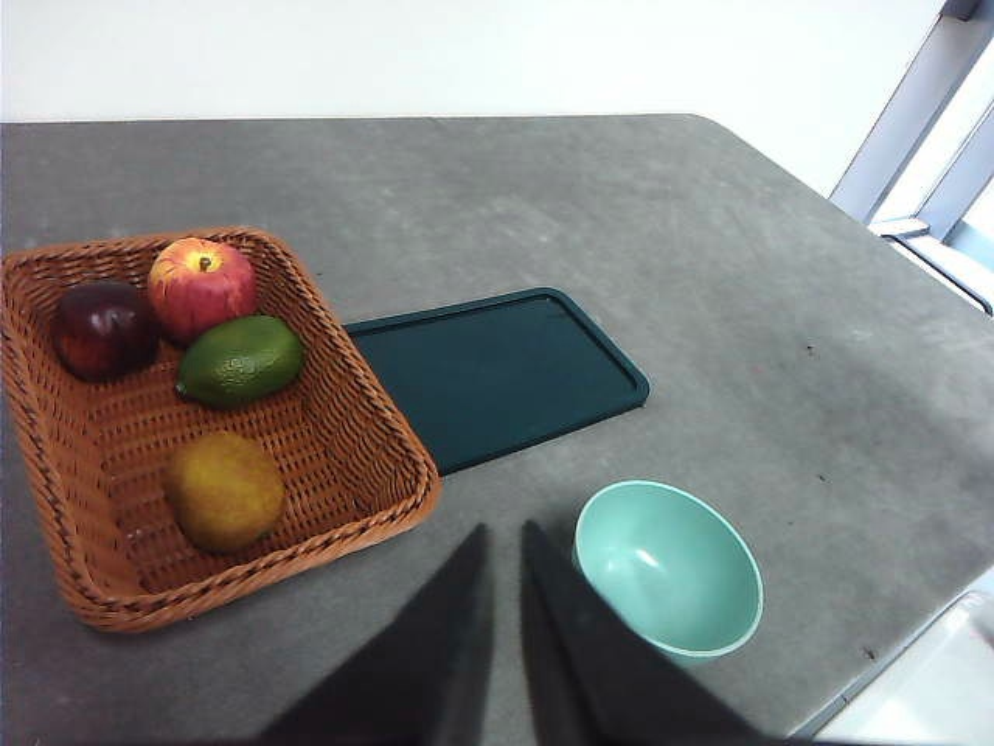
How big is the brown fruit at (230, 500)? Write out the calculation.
True span: about 6.7 cm
Opposite edges: (202, 435), (249, 544)
Span in pixels = sqrt((249 - 202)^2 + (544 - 435)^2) = 119 px
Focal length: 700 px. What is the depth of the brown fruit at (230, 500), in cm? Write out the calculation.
Distance from the camera = focal length * true span / span in pixels = 700 * 6.7 / 119 = 39.4 cm
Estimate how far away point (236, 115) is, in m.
0.796
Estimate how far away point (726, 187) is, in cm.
102.6
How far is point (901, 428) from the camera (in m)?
0.700
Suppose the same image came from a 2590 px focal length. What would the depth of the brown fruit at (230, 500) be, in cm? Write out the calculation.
Distance from the camera = focal length * true span / span in pixels = 2590 * 6.7 / 119 = 145.8 cm
